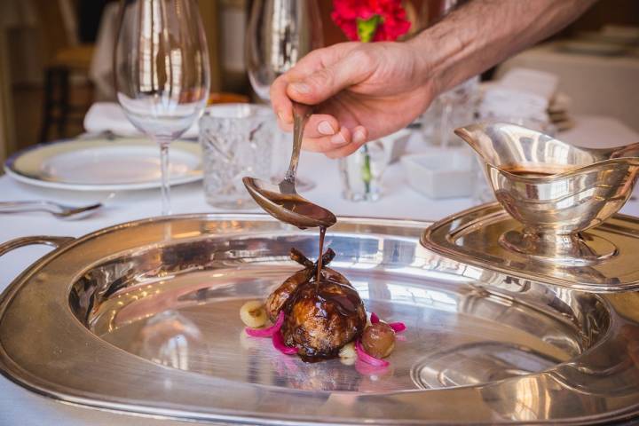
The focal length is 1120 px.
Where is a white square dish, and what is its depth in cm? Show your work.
Pixel: (441, 172)
Opposite edges: (405, 170), (475, 174)
Apparent span = sqrt((475 - 405)**2 + (174 - 170)**2) = 70 px
Real span ~ 8.3 cm
Distance = focal length * real span / apparent span = 1120 * 8.3 / 70 = 132.8 cm
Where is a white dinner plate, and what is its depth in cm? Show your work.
Pixel: (104, 164)
Opposite edges: (4, 166), (200, 162)
Apparent span = sqrt((200 - 4)**2 + (166 - 162)**2) = 196 px
Real span ~ 24.6 cm
Distance = focal length * real span / apparent span = 1120 * 24.6 / 196 = 140.6 cm
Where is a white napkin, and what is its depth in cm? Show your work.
Pixel: (118, 122)
Opposite edges: (84, 115), (198, 134)
Apparent span = sqrt((198 - 84)**2 + (134 - 115)**2) = 116 px
Real span ~ 16.1 cm
Distance = focal length * real span / apparent span = 1120 * 16.1 / 116 = 155.4 cm
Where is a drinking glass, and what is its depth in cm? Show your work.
Pixel: (234, 152)
Opposite edges: (224, 209), (243, 104)
Apparent span = sqrt((243 - 224)**2 + (209 - 104)**2) = 107 px
Real span ~ 12.1 cm
Distance = focal length * real span / apparent span = 1120 * 12.1 / 107 = 126.7 cm
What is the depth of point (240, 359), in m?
0.936
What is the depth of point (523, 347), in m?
0.976
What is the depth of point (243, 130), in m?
1.274
